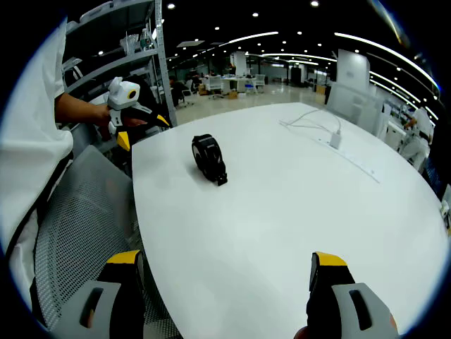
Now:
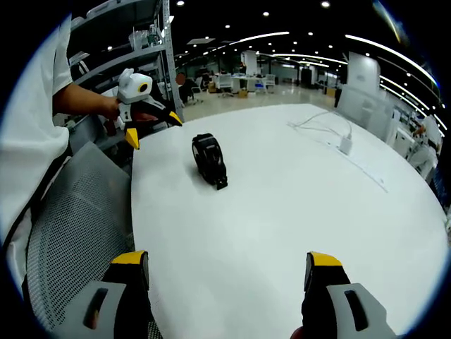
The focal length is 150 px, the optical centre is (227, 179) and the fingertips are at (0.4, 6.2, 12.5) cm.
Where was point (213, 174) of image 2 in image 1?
[214, 172]
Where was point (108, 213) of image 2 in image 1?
[113, 214]
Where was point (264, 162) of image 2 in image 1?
[261, 160]
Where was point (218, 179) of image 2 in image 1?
[219, 175]
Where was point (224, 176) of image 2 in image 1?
[224, 173]
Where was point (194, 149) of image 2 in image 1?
[195, 149]
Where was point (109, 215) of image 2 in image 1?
[113, 215]
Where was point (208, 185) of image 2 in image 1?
[209, 182]
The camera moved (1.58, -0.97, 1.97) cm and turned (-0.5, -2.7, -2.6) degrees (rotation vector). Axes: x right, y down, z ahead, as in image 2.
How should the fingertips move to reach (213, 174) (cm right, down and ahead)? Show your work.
Match in image 1: (214, 172)
Lens distortion: small
Corrected for the turn = (214, 172) rotated by (0.5, 2.7, 2.6) degrees = (221, 170)
Disparity in x = 221 - 213 = 8 px, too small to triangulate
Estimated depth ≈ 28.2 cm
Right of the camera = (x - centre x) * depth / focal length = (213 - 227) * 28.2 / 150 = -2.6 cm
Down from the camera = (y - centre y) * depth / focal length = (174 - 179) * 28.2 / 150 = -0.9 cm
From the fingertips = (right, down, depth) - fingertips = (-2.6, -0.9, 28.2) - (0.4, 6.2, 12.5) = (-3.0, -7.1, 15.7) cm
Between the fingers? no
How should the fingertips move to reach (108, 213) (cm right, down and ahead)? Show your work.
Match in image 1: (113, 214)
Lens distortion: too large to triangulate
Estimated depth ≈ 22.6 cm
Right of the camera ≈ -23.9 cm
Down from the camera ≈ 6.8 cm
From the fingertips = (right, down, depth) - fingertips = (-23.9, 6.8, 22.6) - (0.4, 6.2, 12.5) = (-24.3, 0.6, 10.1) cm
Between the fingers? no
